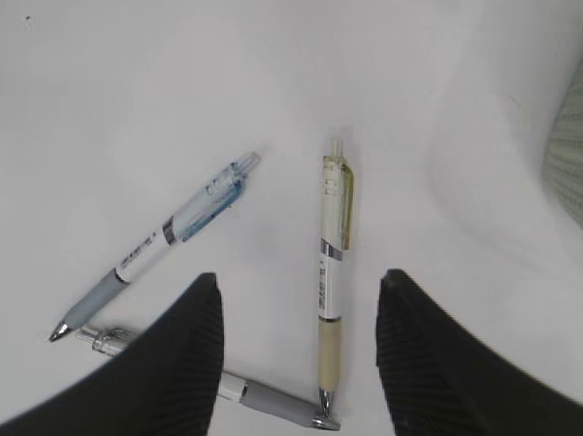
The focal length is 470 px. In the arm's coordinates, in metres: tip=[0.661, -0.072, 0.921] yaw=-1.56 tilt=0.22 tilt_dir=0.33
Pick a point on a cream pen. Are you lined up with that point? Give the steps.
Cream pen: pixel (332, 262)
Going straight down, the gripper lands at: (311, 180)
Gap right in the picture ≈ 0.011 m
Gap up in the picture ≈ -0.039 m
Picture right, in the arm's axes = (cos(yaw), sin(yaw)) = (cos(-1.56), sin(-1.56)) = (0.011, -1.000)
Picture up, in the arm's axes = (-sin(yaw), cos(yaw)) = (1.000, 0.011)
Move = gap right · picture right + gap up · picture up = 0.011 · (0.011, -1.000) + (-0.039) · (1.000, 0.011) = (-0.039, -0.011) m
Goal = tip + move = (0.661, -0.072) + (-0.039, -0.011) = (0.622, -0.083) m
Length of the move = √((-0.039)² + (-0.011)²) = 0.041 m
Lined up (within 0.02 m)? 0.041 ≥ 0.02, so no
